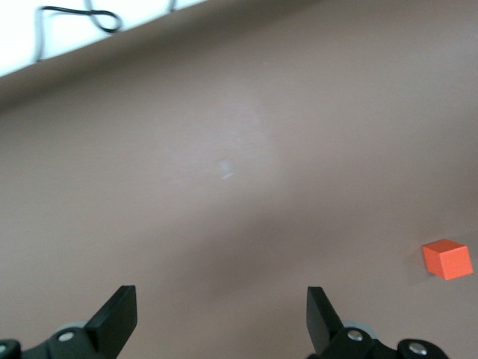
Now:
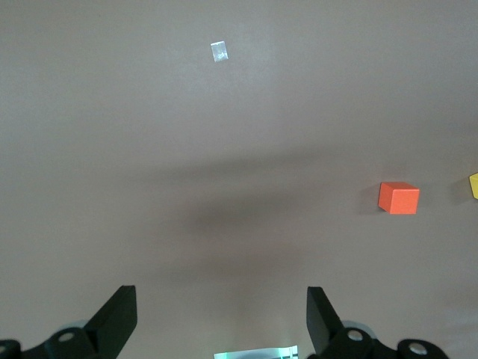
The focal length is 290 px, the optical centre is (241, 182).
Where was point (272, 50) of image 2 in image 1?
[274, 154]
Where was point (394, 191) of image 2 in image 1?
[441, 254]
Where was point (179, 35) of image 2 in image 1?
[184, 165]
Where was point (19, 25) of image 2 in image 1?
[37, 198]
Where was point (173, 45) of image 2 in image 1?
[180, 175]
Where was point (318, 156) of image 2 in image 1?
[349, 239]
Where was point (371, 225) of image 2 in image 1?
[428, 293]
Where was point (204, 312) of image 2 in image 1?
out of view
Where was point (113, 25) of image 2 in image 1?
[122, 173]
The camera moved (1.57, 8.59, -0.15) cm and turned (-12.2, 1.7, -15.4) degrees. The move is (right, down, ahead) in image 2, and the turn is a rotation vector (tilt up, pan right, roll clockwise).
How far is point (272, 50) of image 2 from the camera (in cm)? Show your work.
Match in image 1: (274, 154)
Lens distortion: small
Corrected for the turn = (274, 154) rotated by (12.2, -1.7, 15.4) degrees = (282, 100)
Parallax in y = 100 - 50 = 50 px
Pixels from centre = 100 - 182 = -82 px
Depth = (focal length * move down - pixels from centre * move ahead) / parallax = (290 * 8.59 - (-82) * (-0.15)) / 50 = (2491.1 - 12.3) / 50 = 2478.8 / 50 = 49.6 cm
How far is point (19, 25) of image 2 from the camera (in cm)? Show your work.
Match in image 1: (37, 198)
Lens distortion: small
Corrected for the turn = (37, 198) rotated by (12.2, -1.7, 15.4) degrees = (29, 77)
Parallax in y = 77 - 25 = 52 px
Pixels from centre = 77 - 182 = -105 px
Depth = (focal length * move down - pixels from centre * move ahead) / parallax = (290 * 8.59 - (-105) * (-0.15)) / 52 = (2491.1 - 15.75) / 52 = 2475.35 / 52 = 47.6 cm
